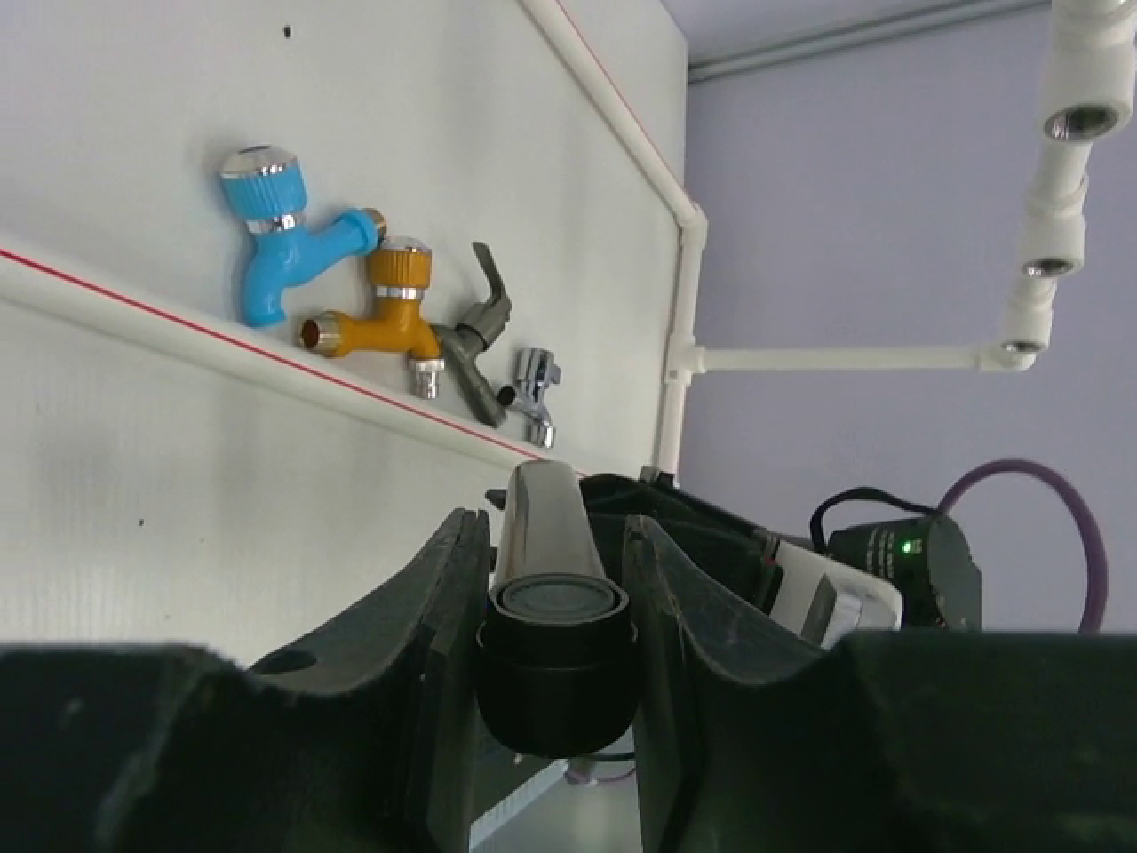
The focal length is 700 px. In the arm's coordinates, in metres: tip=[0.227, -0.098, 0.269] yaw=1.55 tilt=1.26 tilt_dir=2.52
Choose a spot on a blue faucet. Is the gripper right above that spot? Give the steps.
Blue faucet: at (262, 182)
Where the gripper would land: (552, 515)
Error right in the picture: about 0.092 m (as if seen from straight overhead; perspective puts the point's pixel left of the landing spot)
Error up in the picture: about 0.144 m
Picture right, in the arm's axes = (cos(yaw), sin(yaw)) = (cos(1.55), sin(1.55)) = (0.021, 1.000)
Picture up, in the arm's axes = (-sin(yaw), cos(yaw)) = (-1.000, 0.021)
Move = error right * picture right + error up * picture up = 0.092 * (0.021, 1.000) + 0.144 * (-1.000, 0.021) = (-0.142, 0.095) m
Goal = tip + move = (0.227, -0.098) + (-0.142, 0.095) = (0.085, -0.003) m
Length of the move = sqrt((-0.142)^2 + 0.095^2) = 0.171 m
Lined up (within 0.02 m)? 0.171 >= 0.02, so no
